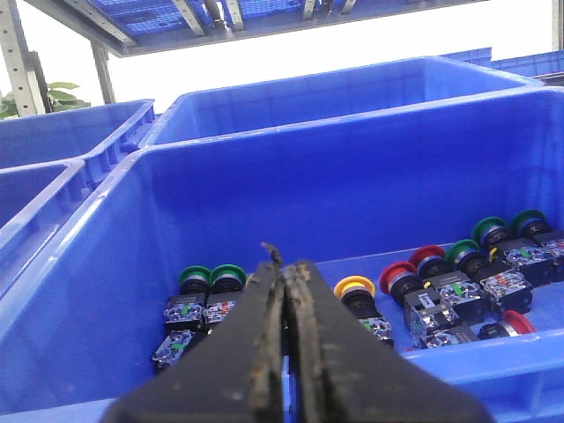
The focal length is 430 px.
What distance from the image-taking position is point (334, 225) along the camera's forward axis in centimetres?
46.1

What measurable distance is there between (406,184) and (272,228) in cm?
14.7

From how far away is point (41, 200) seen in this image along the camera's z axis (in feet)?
1.10

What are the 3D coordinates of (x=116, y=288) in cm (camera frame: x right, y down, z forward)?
(-11.8, 6.9, 30.8)

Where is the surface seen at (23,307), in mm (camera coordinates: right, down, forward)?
(-123, 54, 206)

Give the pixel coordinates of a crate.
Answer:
[107,265]

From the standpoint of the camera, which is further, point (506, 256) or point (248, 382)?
point (506, 256)

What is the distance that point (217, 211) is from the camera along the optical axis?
445mm

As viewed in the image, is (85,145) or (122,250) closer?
(122,250)

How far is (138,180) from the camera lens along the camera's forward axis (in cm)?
39.3

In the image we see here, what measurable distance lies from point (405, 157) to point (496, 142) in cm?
9.2

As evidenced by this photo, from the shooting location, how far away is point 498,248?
0.42m

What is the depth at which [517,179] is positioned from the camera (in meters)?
0.46

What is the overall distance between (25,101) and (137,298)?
110.3 centimetres

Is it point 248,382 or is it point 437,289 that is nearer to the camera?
point 248,382

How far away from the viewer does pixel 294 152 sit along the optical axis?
1.399 feet

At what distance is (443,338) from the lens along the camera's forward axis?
1.079ft

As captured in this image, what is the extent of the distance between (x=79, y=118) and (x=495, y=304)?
650 mm
